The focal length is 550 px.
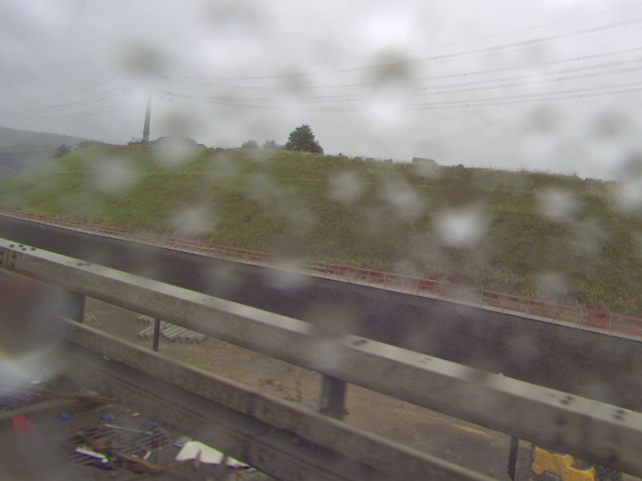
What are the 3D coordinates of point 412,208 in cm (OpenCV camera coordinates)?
(989, -329, 5817)

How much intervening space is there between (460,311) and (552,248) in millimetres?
10618

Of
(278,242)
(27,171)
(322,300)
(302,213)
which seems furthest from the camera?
(302,213)

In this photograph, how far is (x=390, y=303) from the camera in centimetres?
4519

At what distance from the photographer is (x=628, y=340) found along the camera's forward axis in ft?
107

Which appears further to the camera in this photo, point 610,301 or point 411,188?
point 411,188

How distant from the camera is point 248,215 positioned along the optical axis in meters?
72.4

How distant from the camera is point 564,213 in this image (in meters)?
47.8

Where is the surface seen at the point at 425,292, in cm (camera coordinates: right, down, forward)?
(834, 398, 4293)

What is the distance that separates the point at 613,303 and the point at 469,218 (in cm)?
1867

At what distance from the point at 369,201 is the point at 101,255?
40187 millimetres

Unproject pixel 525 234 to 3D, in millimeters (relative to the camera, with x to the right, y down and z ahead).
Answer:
(18496, -520, 47361)

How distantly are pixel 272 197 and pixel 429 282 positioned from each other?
3361cm

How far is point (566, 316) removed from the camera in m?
38.3

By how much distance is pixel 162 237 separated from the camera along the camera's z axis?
78153 mm

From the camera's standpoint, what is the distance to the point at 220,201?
8040 centimetres

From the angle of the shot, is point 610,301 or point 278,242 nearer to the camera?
point 610,301

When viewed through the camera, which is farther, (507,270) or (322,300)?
(322,300)

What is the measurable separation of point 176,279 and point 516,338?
42217 mm

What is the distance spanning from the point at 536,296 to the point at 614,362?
8076 millimetres

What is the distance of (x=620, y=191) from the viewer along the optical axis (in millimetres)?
51169

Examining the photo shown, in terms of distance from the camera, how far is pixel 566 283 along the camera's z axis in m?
39.8

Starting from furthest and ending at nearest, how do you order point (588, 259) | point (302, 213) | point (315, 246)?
point (302, 213) > point (315, 246) > point (588, 259)
